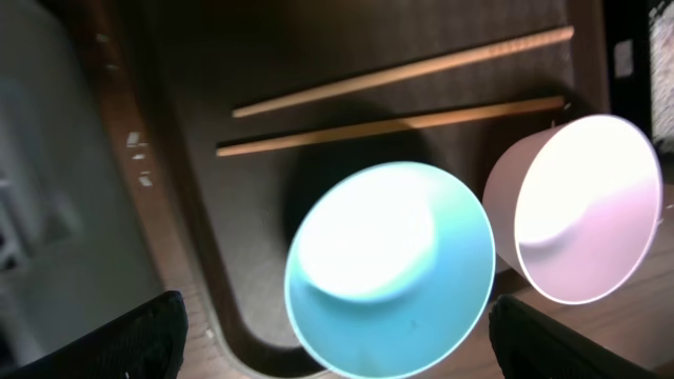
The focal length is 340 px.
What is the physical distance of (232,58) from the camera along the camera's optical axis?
0.187 metres

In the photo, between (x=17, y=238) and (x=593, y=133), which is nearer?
(x=17, y=238)

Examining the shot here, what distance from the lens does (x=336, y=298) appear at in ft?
0.729

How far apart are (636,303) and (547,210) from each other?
15.4 cm

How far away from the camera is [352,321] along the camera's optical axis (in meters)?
0.218

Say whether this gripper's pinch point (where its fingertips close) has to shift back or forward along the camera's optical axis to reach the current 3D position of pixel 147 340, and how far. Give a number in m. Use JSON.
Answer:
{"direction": "back", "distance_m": 0.018}

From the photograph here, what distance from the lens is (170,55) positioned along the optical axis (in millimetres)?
179

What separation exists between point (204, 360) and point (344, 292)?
0.095m

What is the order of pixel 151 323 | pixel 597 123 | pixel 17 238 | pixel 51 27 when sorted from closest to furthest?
pixel 151 323 < pixel 17 238 < pixel 51 27 < pixel 597 123

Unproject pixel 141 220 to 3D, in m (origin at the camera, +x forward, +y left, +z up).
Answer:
(0.186, 0.109, -0.017)

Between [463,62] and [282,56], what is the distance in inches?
4.69

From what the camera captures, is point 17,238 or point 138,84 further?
point 138,84

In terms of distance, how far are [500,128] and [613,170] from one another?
0.265 feet

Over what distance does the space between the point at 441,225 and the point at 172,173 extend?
0.164m

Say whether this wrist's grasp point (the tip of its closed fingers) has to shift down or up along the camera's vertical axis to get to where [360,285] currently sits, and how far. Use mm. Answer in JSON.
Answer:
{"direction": "down", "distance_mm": 30}

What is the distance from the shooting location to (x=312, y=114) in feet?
0.667

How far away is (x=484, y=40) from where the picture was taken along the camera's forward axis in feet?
0.750

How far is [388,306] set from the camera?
0.753 feet

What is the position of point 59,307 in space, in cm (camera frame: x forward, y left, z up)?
(10.9, 9.0, -3.8)

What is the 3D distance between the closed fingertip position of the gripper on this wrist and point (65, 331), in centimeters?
8.9

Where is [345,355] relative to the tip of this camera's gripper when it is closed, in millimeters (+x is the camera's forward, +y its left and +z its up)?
(95, -4, -59)

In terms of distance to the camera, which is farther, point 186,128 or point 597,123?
point 597,123

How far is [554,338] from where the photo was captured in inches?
2.72

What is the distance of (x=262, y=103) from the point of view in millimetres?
194

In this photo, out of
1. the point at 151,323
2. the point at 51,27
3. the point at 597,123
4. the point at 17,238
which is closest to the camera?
the point at 151,323

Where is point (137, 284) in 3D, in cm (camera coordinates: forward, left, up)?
(16.5, 9.9, -4.6)

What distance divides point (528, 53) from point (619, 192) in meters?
0.117
